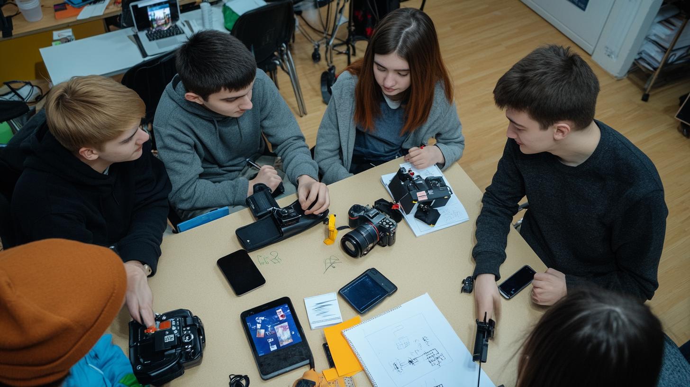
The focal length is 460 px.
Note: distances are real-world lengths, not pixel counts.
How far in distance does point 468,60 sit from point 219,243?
9.11 ft

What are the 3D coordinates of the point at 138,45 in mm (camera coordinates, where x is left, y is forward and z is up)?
(1211, 2713, 869)

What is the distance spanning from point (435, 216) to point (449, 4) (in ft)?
10.7

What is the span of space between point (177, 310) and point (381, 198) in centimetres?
76

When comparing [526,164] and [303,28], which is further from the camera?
[303,28]

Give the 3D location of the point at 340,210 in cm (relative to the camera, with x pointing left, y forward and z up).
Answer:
(2, 162, -6)

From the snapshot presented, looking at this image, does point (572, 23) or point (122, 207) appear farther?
point (572, 23)

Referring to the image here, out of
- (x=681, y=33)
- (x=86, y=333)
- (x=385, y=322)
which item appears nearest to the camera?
(x=86, y=333)

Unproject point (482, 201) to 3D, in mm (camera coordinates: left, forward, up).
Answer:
(-482, 1619, -29)

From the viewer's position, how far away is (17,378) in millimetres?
772

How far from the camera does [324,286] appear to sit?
141 centimetres

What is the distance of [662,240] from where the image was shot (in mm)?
1315

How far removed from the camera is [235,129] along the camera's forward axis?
1874 mm

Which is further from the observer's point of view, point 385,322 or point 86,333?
point 385,322

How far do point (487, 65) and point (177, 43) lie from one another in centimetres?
226

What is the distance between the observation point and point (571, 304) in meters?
0.87

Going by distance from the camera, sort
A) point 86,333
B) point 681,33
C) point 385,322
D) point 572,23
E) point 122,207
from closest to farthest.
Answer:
1. point 86,333
2. point 385,322
3. point 122,207
4. point 681,33
5. point 572,23

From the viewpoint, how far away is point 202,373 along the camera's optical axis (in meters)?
1.22

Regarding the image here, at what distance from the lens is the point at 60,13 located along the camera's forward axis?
2850 mm

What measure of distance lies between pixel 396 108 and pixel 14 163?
135 centimetres

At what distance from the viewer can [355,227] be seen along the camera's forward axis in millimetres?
1549

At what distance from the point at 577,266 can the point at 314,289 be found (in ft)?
2.99

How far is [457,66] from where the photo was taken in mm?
3576
